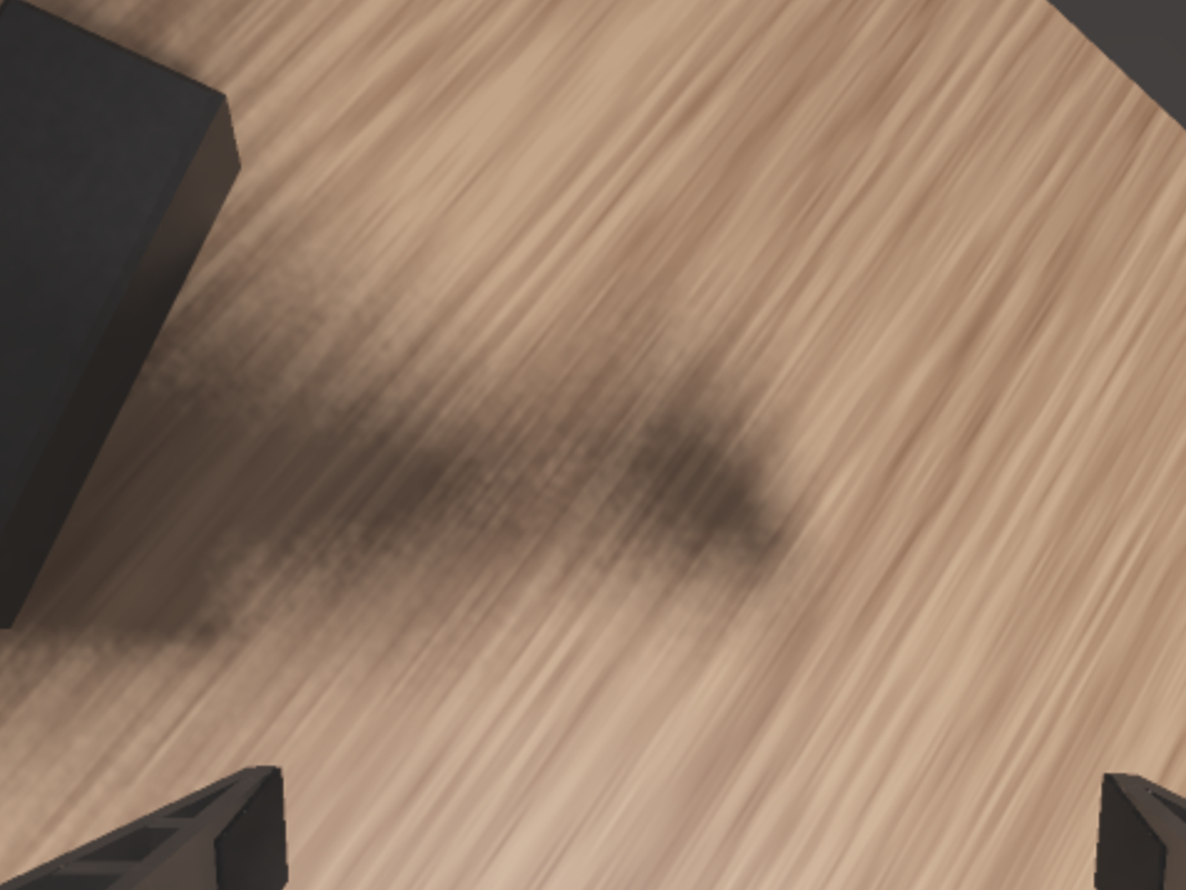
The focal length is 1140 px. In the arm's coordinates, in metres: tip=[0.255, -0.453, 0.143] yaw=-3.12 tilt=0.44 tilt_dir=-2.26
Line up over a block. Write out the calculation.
Block: pixel (45, 284)
Where the gripper would land: (578, 764)
Gap right in the picture ≈ -0.070 m
Gap up in the picture ≈ 0.059 m
Picture right, in the arm's axes = (cos(yaw), sin(yaw)) = (cos(-3.12), sin(-3.12)) = (-1.000, -0.022)
Picture up, in the arm's axes = (-sin(yaw), cos(yaw)) = (0.022, -1.000)
Move = gap right × picture right + gap up × picture up = -0.070 × (-1.000, -0.022) + 0.059 × (0.022, -1.000) = (0.071, -0.057) m
Goal = tip + move = (0.255, -0.453) + (0.071, -0.057) = (0.326, -0.510) m
Length of the move = √(0.071² + (-0.057)²) = 0.091 m
Lined up to begin with (within 0.02 m)? 0.091 ≥ 0.02, so no
